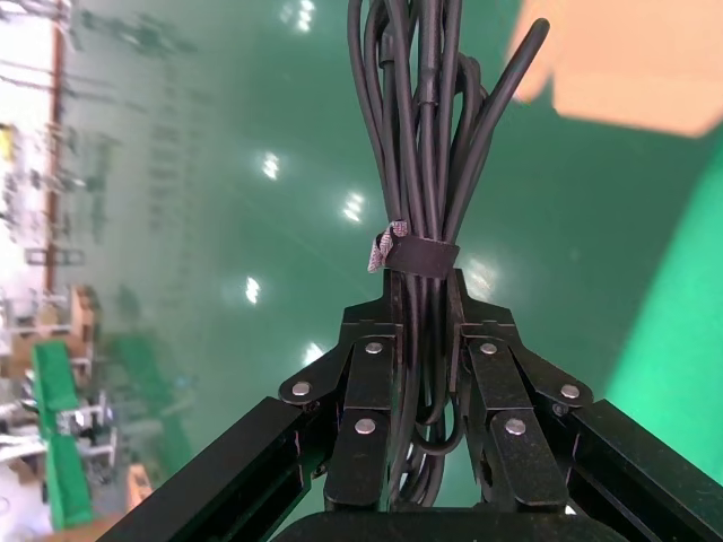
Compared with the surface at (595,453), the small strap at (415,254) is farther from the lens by 4.7 centimeters.
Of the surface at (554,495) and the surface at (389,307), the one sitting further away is the surface at (389,307).
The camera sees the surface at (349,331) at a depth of 13.1 centimeters.
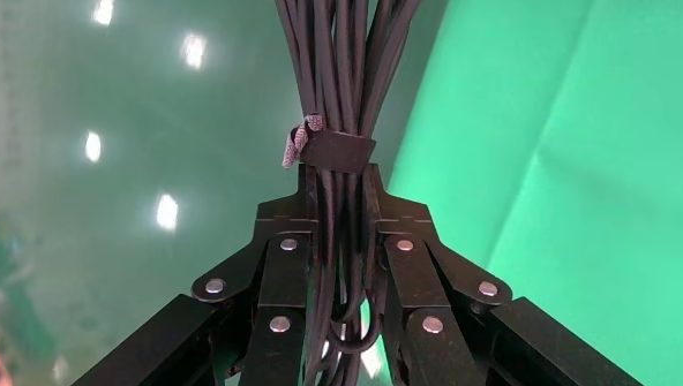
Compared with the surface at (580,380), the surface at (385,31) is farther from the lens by 5.3 centimeters.
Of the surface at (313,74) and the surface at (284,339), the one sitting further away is the surface at (313,74).
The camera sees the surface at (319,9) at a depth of 13.4 centimeters.
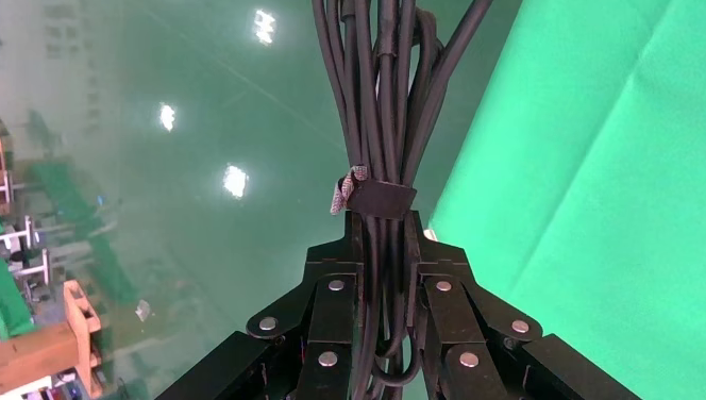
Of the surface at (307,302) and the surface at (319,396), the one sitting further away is the surface at (307,302).
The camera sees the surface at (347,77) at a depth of 14.5 centimeters.
